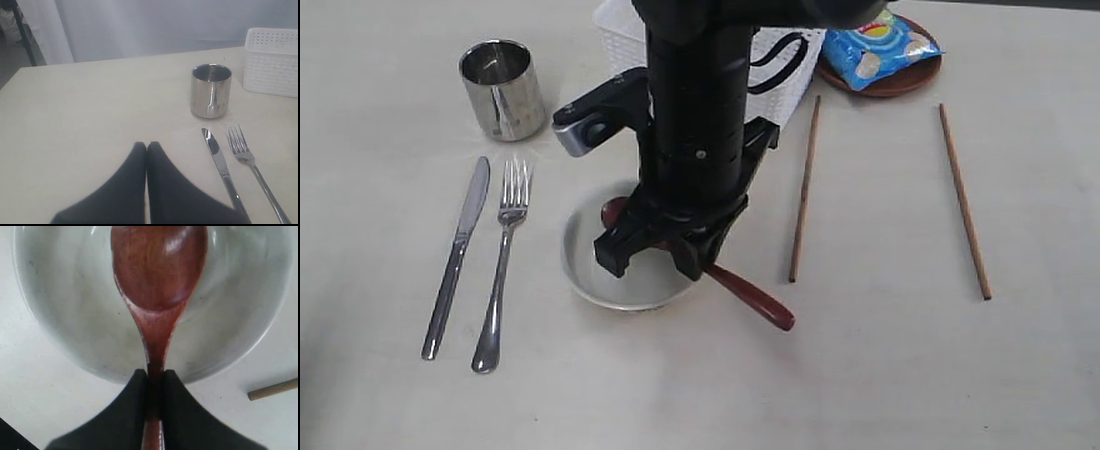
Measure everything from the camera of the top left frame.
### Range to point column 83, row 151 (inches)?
15.1

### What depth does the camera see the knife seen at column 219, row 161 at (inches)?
13.3

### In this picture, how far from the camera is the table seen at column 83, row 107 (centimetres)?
49.4

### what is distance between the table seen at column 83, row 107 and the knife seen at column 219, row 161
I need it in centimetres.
29.9

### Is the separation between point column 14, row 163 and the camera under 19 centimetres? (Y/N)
N

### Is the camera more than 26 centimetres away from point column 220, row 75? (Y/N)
Y

